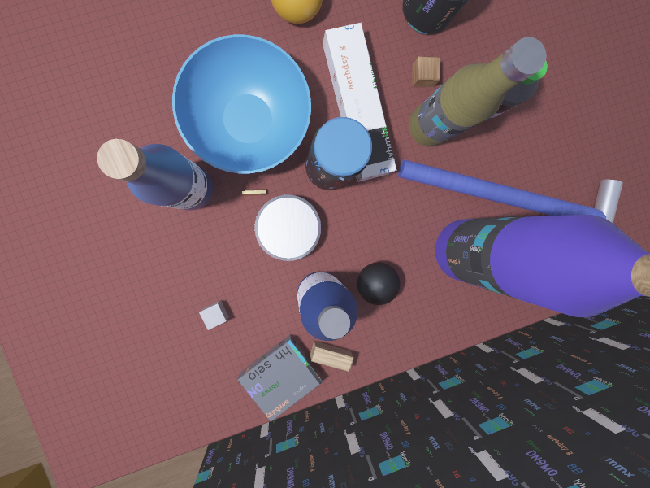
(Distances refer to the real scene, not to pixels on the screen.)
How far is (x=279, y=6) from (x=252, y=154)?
0.598 ft

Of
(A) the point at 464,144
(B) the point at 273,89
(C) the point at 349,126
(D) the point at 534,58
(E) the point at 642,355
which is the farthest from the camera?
(E) the point at 642,355

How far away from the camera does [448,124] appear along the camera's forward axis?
0.458m

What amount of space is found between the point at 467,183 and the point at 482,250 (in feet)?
0.471

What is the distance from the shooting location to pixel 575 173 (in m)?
0.587

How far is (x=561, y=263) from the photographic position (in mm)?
324

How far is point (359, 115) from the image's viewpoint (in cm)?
51.3

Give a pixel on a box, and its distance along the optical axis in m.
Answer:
(279, 378), 0.531 m

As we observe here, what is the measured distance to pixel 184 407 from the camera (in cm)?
54.8

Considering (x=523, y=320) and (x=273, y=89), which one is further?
(x=523, y=320)

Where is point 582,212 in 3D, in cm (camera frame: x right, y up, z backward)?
(35.9, 4.4, -56.3)

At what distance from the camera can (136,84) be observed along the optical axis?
52.3 cm

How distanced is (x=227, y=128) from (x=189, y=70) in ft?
0.273

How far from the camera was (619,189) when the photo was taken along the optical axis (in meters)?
0.566

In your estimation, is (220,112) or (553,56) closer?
(220,112)

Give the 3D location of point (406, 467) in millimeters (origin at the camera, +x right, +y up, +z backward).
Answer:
(159, -434, -787)

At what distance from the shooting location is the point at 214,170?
538 mm

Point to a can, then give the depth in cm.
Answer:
(288, 228), 51.5 cm

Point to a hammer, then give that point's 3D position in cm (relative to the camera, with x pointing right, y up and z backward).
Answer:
(513, 193), at (25.7, 6.8, -55.2)

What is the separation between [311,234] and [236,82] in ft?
0.725

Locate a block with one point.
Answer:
(331,356)
